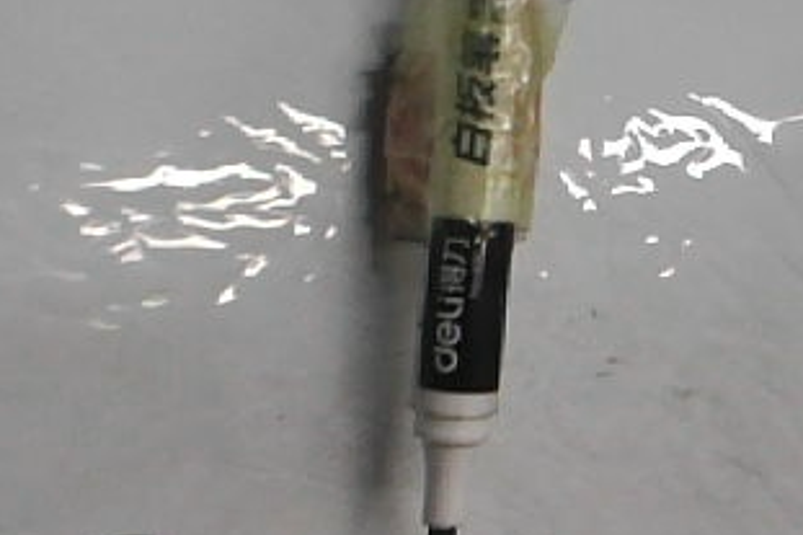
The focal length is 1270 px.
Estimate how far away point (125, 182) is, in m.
0.202
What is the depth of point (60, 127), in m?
0.196
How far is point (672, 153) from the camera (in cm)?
25.2
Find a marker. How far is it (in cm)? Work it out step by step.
Position in the image: (481, 179)
Endpoints: (437, 136), (535, 143)
Apparent size = √((535 - 437)² + (143 - 136)²) = 98 px
True size ≈ 1.6 cm
Distance = focal length × true size / apparent size = 1270 × 1.6 / 98 = 20.7 cm
